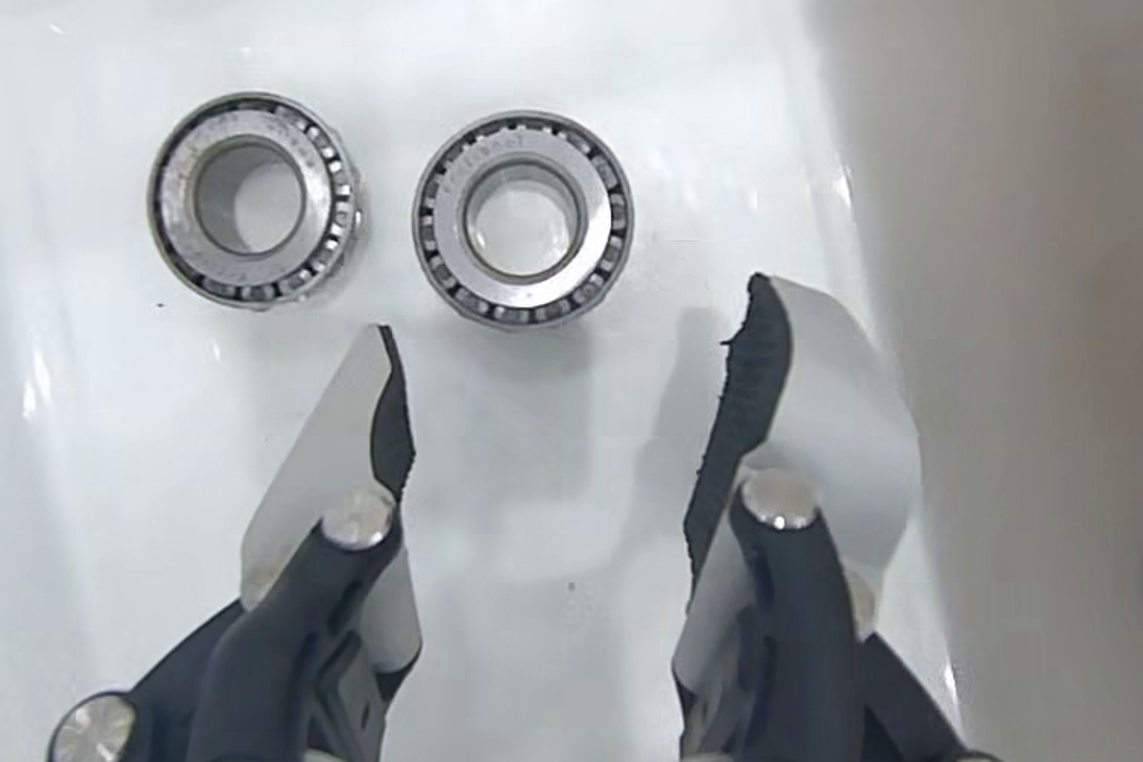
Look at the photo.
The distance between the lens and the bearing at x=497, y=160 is five inches.
